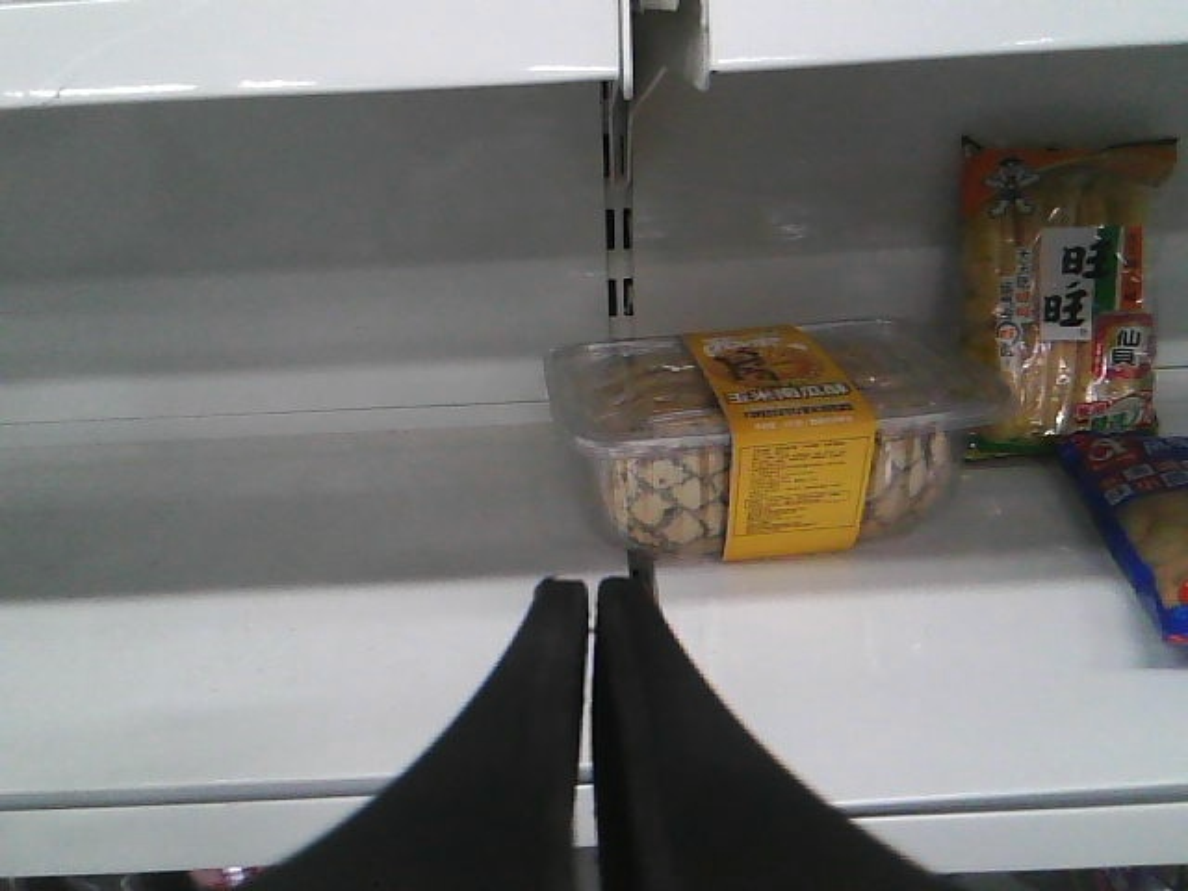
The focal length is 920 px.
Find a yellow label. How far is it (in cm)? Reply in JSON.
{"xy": [802, 422], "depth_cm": 46.1}
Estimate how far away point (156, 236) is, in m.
0.636
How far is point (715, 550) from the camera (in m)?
0.503
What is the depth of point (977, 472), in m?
0.592
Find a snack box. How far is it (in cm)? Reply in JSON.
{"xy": [665, 431], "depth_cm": 46.7}
